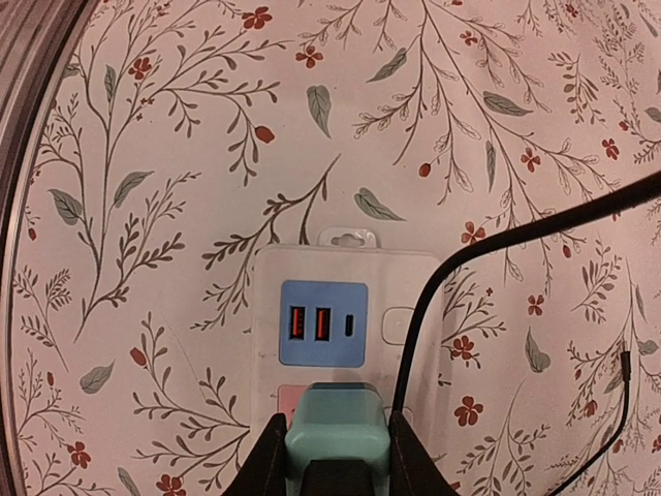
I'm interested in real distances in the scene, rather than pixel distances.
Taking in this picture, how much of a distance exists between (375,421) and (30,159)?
244mm

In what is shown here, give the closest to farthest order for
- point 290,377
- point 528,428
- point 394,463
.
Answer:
point 394,463 → point 290,377 → point 528,428

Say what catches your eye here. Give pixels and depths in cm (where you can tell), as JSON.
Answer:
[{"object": "mint-green plug", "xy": [338, 426], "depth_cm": 7.5}, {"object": "black cable", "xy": [485, 249]}]

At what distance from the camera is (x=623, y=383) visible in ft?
0.551

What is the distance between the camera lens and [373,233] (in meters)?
0.169

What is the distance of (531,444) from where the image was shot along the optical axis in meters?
0.162

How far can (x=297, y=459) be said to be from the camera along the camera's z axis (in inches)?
2.85

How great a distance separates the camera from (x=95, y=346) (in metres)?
0.156

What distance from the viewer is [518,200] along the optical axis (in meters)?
0.176

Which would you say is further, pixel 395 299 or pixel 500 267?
pixel 500 267

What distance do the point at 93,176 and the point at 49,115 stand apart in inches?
2.70

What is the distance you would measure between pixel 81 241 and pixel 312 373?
14.5 centimetres

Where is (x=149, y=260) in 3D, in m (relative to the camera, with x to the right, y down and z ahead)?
(-0.093, 0.008, 0.163)

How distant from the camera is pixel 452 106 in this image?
180 mm

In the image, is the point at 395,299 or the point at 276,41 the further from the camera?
the point at 276,41

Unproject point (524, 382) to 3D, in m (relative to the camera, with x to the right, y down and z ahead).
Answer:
(0.107, 0.076, 0.165)

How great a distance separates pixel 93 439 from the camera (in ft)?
0.491

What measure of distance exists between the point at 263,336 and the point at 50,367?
14.5 cm
